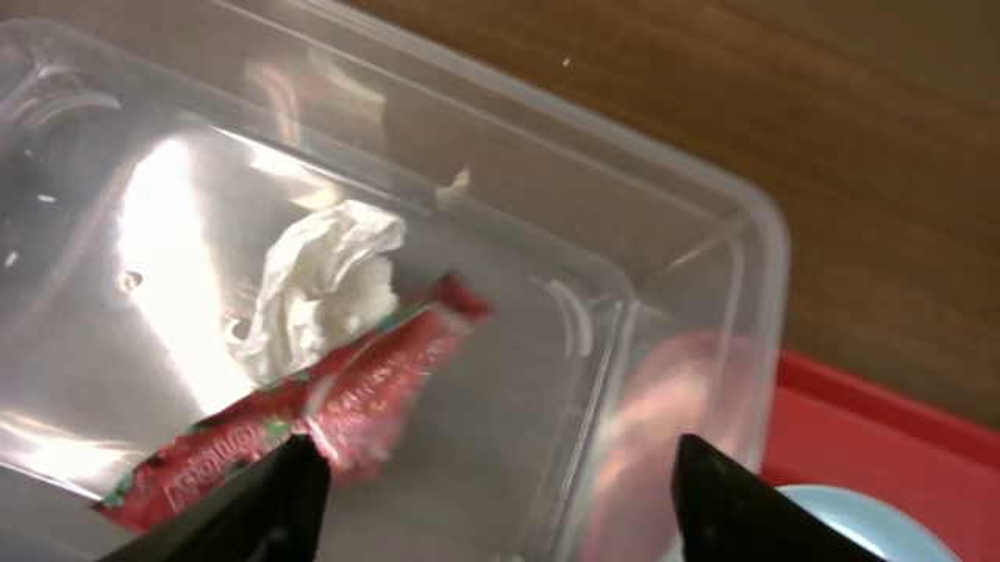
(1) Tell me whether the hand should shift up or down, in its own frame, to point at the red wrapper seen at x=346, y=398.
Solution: down
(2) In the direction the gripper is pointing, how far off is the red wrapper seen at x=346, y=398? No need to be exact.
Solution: about 84mm
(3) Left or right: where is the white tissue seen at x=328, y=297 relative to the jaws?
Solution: left
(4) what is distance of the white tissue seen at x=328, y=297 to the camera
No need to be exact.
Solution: about 192mm
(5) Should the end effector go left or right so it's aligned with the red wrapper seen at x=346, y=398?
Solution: left
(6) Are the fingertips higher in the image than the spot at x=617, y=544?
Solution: yes
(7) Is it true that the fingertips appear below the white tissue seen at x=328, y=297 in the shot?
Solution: yes
